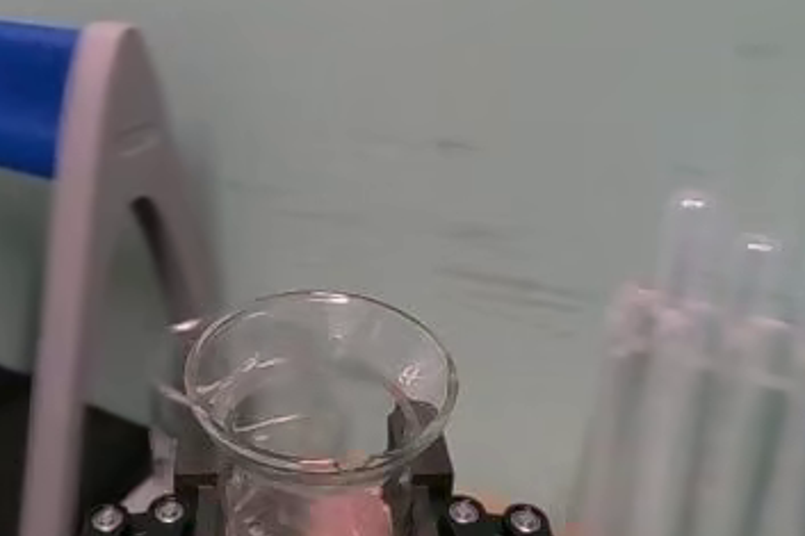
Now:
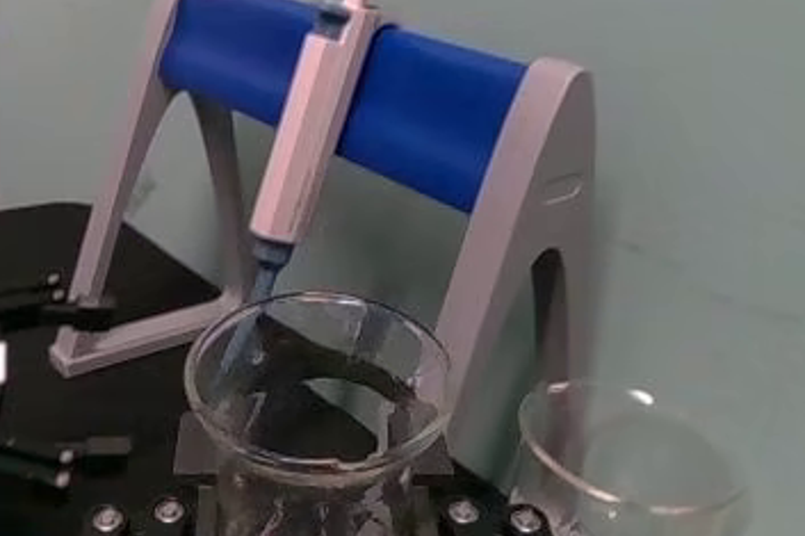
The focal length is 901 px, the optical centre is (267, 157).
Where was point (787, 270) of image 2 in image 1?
[349, 176]
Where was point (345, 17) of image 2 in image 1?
out of view
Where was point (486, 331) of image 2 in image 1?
[90, 286]
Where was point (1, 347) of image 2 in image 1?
out of view
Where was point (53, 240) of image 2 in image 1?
out of view
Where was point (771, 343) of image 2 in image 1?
[351, 242]
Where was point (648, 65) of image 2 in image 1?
[211, 16]
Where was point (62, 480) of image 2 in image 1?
out of view
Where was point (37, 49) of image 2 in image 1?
out of view
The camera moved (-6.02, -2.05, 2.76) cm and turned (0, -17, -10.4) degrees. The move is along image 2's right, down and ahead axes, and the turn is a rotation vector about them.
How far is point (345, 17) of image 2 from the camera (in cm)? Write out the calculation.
In image 1: out of view, so can't triangulate
Depth ≈ 42.3 cm
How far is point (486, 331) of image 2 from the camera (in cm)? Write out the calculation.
In image 1: (90, 286)
Lens distortion: small
Without the rotation = (90, 286) rotated by (0, 17, 10.4) degrees = (338, 274)
Parallax in x = 338 - 486 = -148 px
Pixels from centre = 338 - 267 = 71 px
Depth = (focal length * move right - pixels from centre * move ahead) / parallax = (901 * (-6.02) - 71 * 2.76) / (-148) = (-5424.02 - 195.96) / (-148) = -5619.98 / (-148) = 38.0 cm
